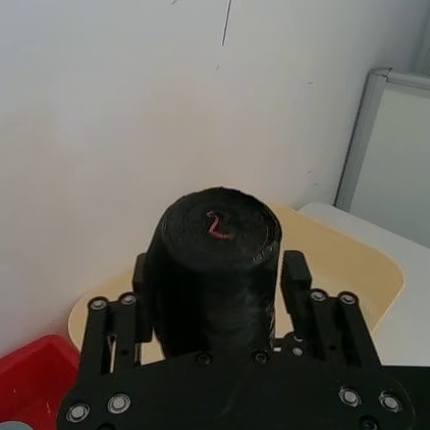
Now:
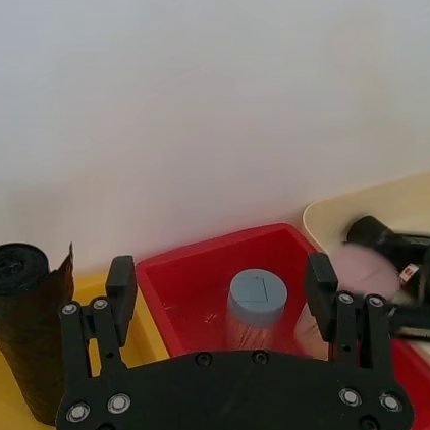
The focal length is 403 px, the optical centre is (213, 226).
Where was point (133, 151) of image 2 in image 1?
out of view
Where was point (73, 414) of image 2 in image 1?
on the gripper
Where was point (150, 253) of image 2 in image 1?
out of view
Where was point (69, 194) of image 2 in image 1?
out of view
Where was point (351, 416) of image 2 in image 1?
on the gripper
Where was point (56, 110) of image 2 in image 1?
out of view
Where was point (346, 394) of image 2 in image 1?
on the gripper
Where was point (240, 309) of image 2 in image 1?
out of view
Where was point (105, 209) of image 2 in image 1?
out of view
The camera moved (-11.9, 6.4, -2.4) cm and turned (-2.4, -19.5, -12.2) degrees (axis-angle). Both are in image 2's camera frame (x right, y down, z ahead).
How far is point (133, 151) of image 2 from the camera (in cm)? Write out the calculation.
In image 1: out of view, so can't triangulate
Estimated depth ≈ 33.9 cm
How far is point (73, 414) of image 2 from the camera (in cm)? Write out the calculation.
In image 1: it moves with the camera, so can't triangulate
Estimated depth ≈ 9.9 cm
